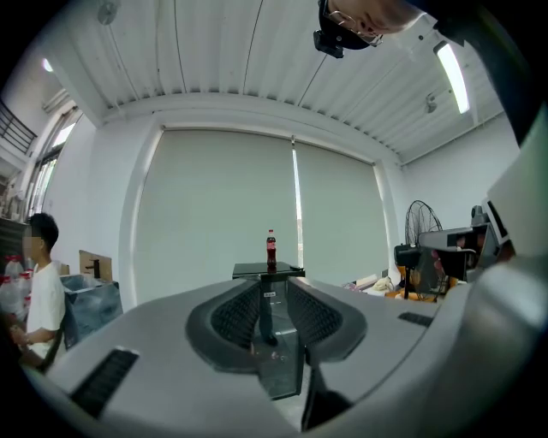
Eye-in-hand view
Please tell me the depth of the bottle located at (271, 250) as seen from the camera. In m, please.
The depth is 0.792 m.
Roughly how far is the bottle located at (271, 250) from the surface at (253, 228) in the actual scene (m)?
That's roughly 0.492 m.
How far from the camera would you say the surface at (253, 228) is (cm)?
Maybe 123.7 cm.
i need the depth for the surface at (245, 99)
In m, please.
Somewhere near 1.207 m.
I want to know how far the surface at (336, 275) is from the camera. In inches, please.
Roughly 54.9 in from the viewpoint.
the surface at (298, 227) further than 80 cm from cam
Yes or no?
Yes.
